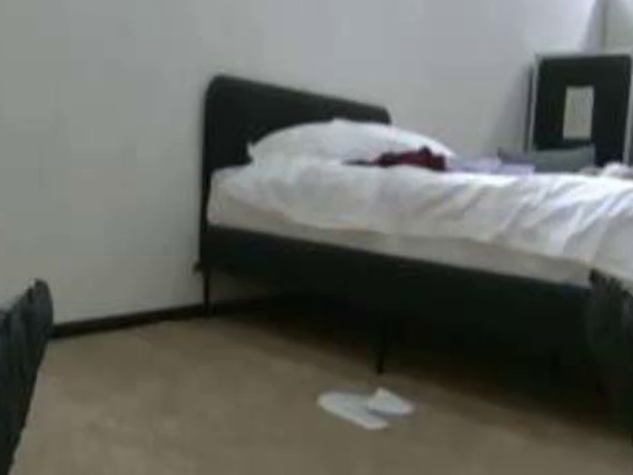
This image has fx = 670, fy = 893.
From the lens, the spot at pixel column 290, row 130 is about 3.172 m away.
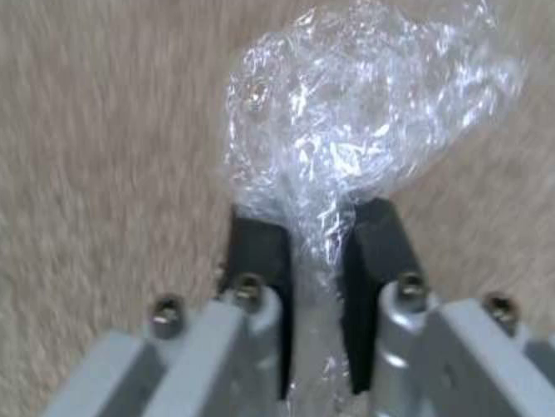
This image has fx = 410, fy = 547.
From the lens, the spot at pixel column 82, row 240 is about 0.147 m away.
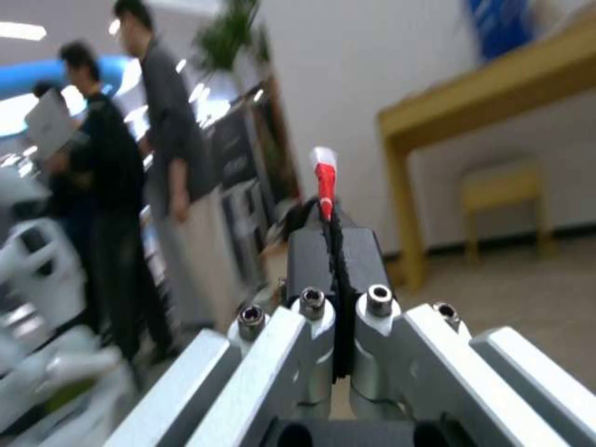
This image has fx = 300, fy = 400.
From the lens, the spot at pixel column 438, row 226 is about 1.985 m away.
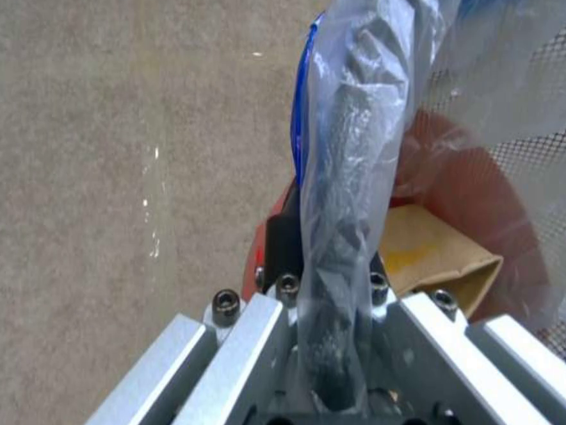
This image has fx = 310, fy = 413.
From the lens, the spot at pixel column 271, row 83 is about 0.624 m away.
